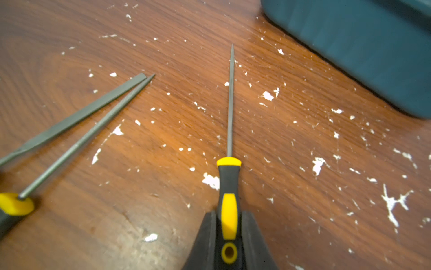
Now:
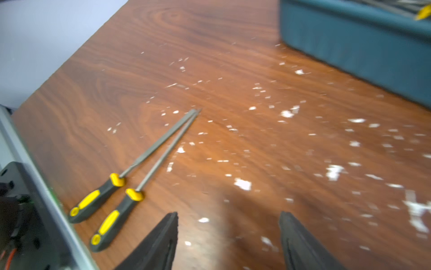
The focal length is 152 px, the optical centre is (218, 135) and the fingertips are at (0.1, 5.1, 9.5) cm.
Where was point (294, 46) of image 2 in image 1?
[277, 21]
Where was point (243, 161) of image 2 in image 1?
[214, 150]
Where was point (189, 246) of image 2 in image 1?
out of view
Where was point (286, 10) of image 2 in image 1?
out of view
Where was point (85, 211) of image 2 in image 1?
out of view
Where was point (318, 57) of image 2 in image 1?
[302, 38]
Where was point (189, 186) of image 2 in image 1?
[129, 186]
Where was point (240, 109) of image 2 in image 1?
[211, 83]
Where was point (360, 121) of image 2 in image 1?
[340, 112]
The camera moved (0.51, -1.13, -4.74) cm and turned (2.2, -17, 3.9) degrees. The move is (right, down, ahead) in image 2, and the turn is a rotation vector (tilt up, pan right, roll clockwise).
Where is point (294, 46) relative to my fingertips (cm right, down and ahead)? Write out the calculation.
In image 1: (277, 21)
Lens distortion: small
Corrected for the turn = (277, 21) rotated by (-2.2, 17, -3.9) degrees = (325, 6)
Shift in y = 6 - 46 = -40 px
Pixels from centre = 6 - 135 = -129 px
Depth = (focal length * move down - pixels from centre * move ahead) / shift = (152 * (-1.13) - (-129) * (-4.74)) / (-40) = (-171.76 - 611.46) / (-40) = -783.22 / (-40) = 19.6 cm
Right of the camera ≈ 9.8 cm
Down from the camera ≈ -10.7 cm
Offset = (right, down, depth) - fingertips = (9.8, -10.7, 19.6) - (0.1, 5.1, 9.5) = (9.7, -15.8, 10.1) cm
Is that point where the fingertips would close? no
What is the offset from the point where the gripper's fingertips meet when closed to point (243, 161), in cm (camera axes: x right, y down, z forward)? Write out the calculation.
In image 1: (214, 150)
Lens distortion: small
Corrected for the turn = (214, 150) rotated by (-2.2, 17, -3.9) degrees = (262, 155)
Shift in x = 262 - 243 = 19 px
Pixels from centre = 262 - 218 = 44 px
Depth = (focal length * move right - pixels from centre * move ahead) / shift = (152 * 0.51 - 44 * (-4.74)) / 19 = (77.52 - (-208.56)) / 19 = 286.08 / 19 = 15.1 cm
Right of the camera ≈ 2.5 cm
Down from the camera ≈ 2.4 cm
Offset = (right, down, depth) - fingertips = (2.5, 2.4, 15.1) - (0.1, 5.1, 9.5) = (2.4, -2.7, 5.6) cm
Is that point where the fingertips would close? no
